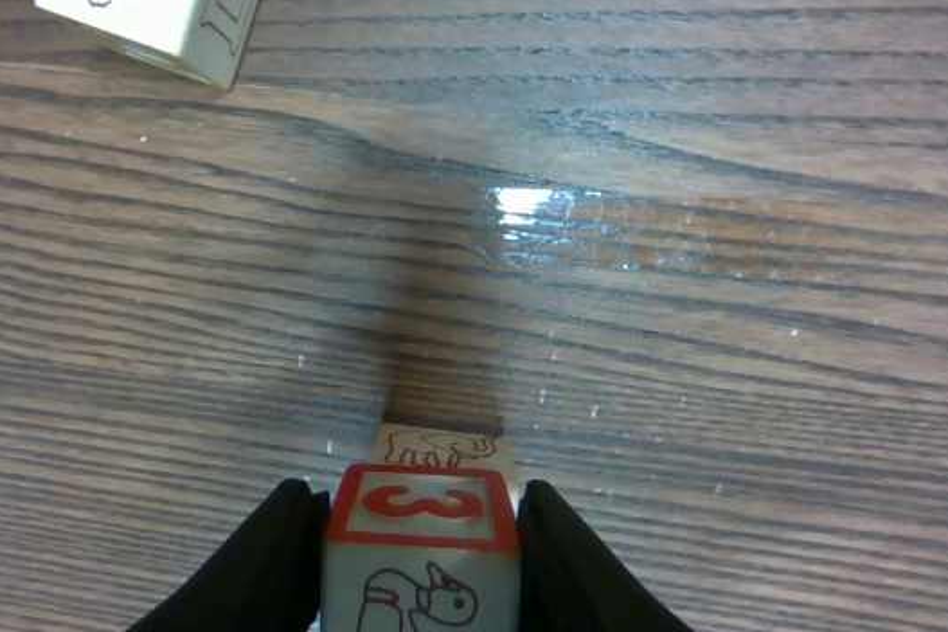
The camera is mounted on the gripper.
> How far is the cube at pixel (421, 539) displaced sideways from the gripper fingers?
right by 0.4 centimeters
